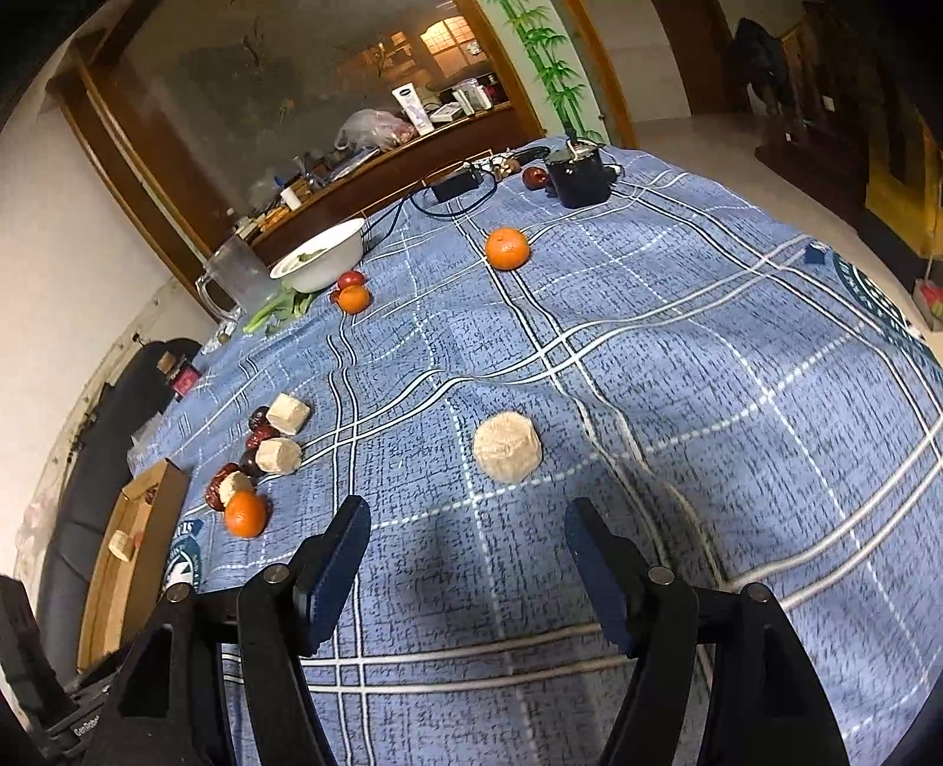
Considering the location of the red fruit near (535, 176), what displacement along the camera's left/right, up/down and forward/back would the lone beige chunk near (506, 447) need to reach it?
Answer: Right: 6.6cm; up: 29.4cm; forward: 21.3cm.
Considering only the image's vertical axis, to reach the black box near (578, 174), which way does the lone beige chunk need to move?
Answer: Up.
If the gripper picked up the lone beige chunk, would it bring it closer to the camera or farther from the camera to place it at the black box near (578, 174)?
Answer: Farther.
